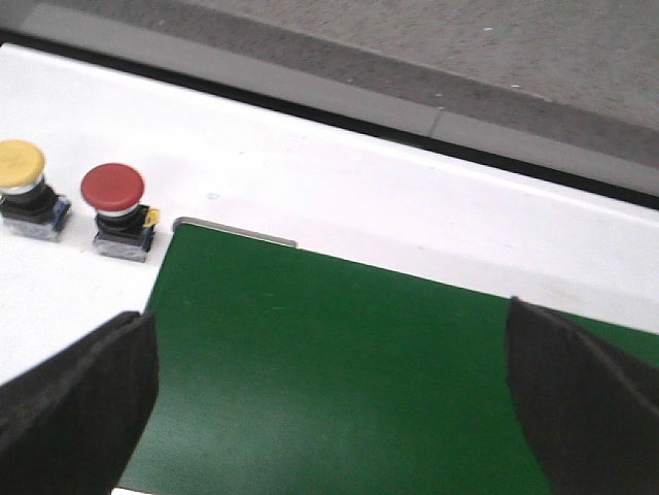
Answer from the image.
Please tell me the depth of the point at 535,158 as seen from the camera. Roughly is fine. 496 mm
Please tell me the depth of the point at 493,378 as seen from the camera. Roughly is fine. 305 mm
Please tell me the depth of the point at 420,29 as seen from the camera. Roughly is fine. 445 mm
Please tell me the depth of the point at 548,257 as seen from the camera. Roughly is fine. 451 mm
